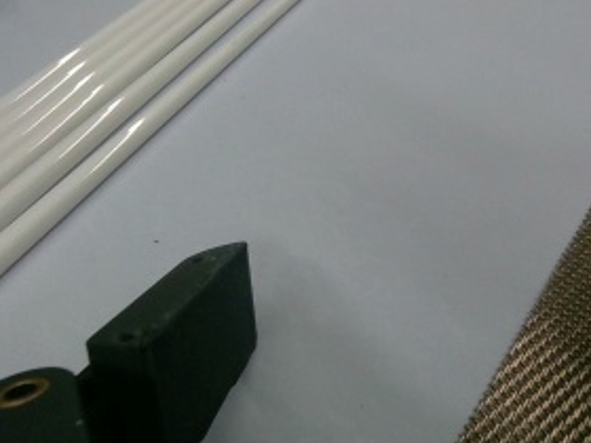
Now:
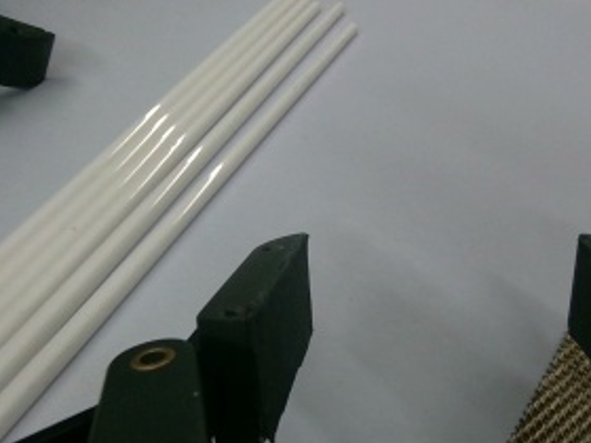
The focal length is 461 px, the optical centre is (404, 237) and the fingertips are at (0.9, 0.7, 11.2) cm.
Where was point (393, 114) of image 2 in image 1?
[344, 80]
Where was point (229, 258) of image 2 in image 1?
[143, 228]
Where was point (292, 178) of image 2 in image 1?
[226, 139]
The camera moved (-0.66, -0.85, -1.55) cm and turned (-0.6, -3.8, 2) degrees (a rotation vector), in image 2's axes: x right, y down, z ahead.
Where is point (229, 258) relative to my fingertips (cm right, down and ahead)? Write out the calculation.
Match in image 1: (143, 228)
Lens distortion: small
Corrected for the turn = (143, 228) rotated by (0.6, 3.8, -2) degrees = (182, 232)
Parallax in x = 182 - 229 = -47 px
Pixels from centre = 182 - 404 = -222 px
Depth = (focal length × move right - pixels from centre × move ahead) / parallax = (461 × (-0.66) - (-222) × (-1.55)) / (-47) = (-304.26 - 344.1) / (-47) = -648.36 / (-47) = 13.8 cm
Right of the camera = (x - centre x) × depth / focal length = (229 - 404) × 13.8 / 461 = -5.2 cm
Down from the camera = (y - centre y) × depth / focal length = (258 - 237) × 13.8 / 461 = 0.6 cm
Offset = (right, down, depth) - fingertips = (-5.2, 0.6, 13.8) - (0.9, 0.7, 11.2) = (-6.1, -0.1, 2.6) cm
If I closed now, would that point be between the fingertips? no
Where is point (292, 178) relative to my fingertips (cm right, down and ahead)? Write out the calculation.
Match in image 1: (226, 139)
Lens distortion: small
Corrected for the turn = (226, 139) rotated by (0.6, 3.8, -2) degrees = (257, 142)
Parallax in y = 142 - 178 = -36 px
Pixels from centre = 142 - 237 = -95 px
Depth = (focal length × move down - pixels from centre × move ahead) / parallax = (461 × (-0.85) - (-95) × (-1.55)) / (-36) = (-391.85 - 147.25) / (-36) = -539.1 / (-36) = 15.0 cm
Right of the camera = (x - centre x) × depth / focal length = (292 - 404) × 15.0 / 461 = -3.6 cm
Down from the camera = (y - centre y) × depth / focal length = (178 - 237) × 15.0 / 461 = -1.9 cm
Offset = (right, down, depth) - fingertips = (-3.6, -1.9, 15.0) - (0.9, 0.7, 11.2) = (-4.5, -2.6, 3.8) cm
If I closed now, would that point be between the fingertips? no
